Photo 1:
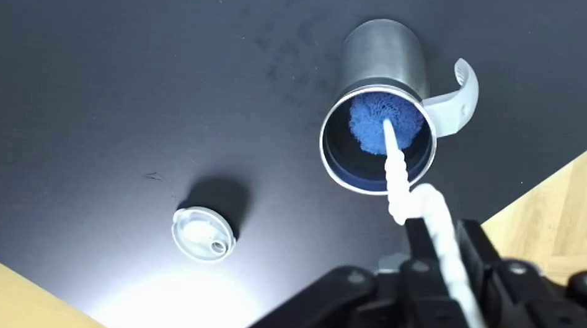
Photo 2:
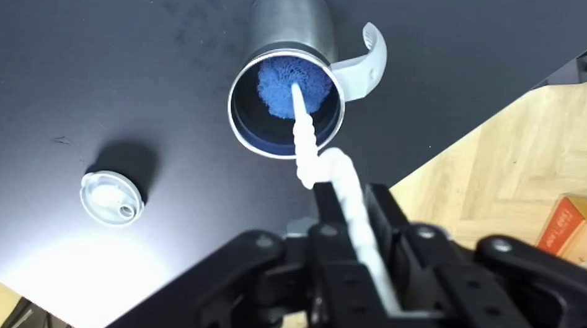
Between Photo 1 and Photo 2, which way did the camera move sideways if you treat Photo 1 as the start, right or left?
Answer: right
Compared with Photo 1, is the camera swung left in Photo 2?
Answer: no
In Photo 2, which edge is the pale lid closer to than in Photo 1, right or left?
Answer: left
